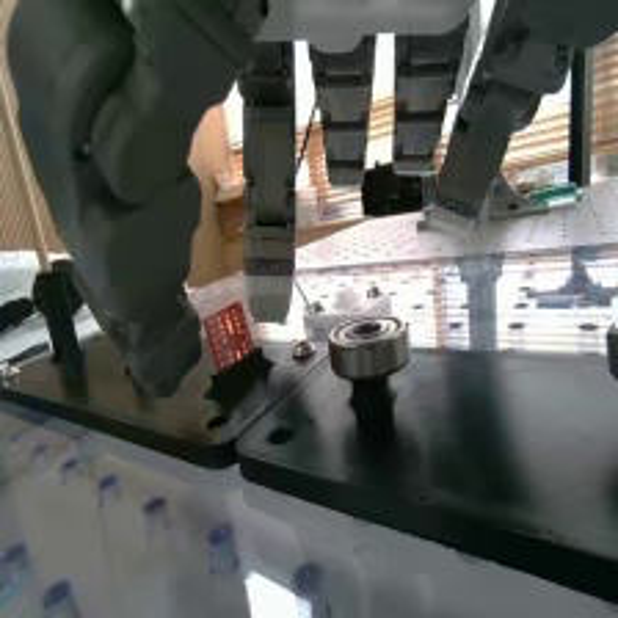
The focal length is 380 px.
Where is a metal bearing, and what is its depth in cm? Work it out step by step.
Pixel: (365, 349)
Edges: (329, 349), (406, 349)
Size in pixels = 406 - 329 = 77 px
Actual size ≈ 2.2 cm
Distance from the camera = focal length * actual size / size in pixels = 380 * 2.2 / 77 = 10.9 cm
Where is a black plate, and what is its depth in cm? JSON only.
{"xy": [511, 459], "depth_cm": 8.1}
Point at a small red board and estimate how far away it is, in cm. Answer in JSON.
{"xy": [227, 332], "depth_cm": 14.7}
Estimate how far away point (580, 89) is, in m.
1.506
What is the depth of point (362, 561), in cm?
7.5
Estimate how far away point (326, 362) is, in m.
0.149
